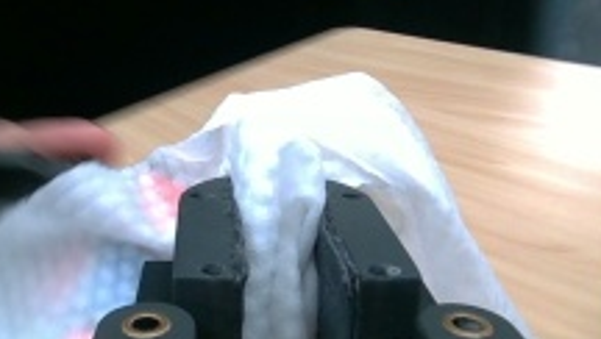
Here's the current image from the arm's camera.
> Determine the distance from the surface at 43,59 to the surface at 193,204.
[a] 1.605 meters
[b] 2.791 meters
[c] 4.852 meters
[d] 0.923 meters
[d] 0.923 meters
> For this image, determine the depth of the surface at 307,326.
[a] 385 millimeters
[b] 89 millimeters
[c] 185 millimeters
[b] 89 millimeters
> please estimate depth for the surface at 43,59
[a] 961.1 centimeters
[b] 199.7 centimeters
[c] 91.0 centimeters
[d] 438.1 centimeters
[c] 91.0 centimeters
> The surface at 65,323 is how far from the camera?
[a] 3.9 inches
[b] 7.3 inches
[a] 3.9 inches
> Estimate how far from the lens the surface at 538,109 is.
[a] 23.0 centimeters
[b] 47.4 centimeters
[b] 47.4 centimeters
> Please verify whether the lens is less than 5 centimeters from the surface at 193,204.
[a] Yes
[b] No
[b] No
